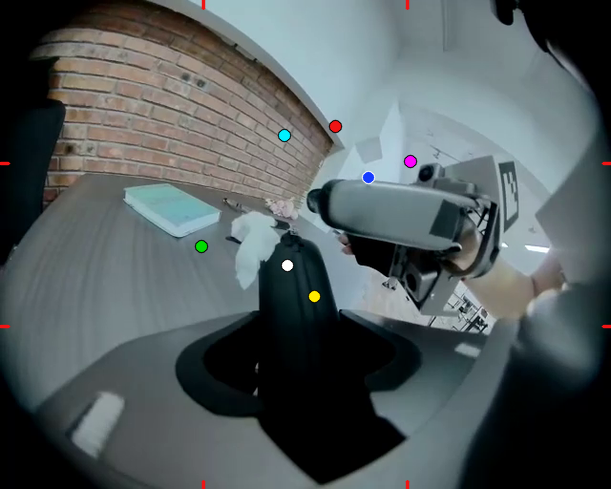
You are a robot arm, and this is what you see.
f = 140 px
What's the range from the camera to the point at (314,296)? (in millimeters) 100 mm
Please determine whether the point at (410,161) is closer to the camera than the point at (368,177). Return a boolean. false
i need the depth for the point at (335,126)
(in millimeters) 842 mm
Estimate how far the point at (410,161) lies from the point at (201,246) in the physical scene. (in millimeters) 5065 mm
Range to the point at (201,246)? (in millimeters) 281 mm
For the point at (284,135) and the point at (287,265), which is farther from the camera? the point at (284,135)
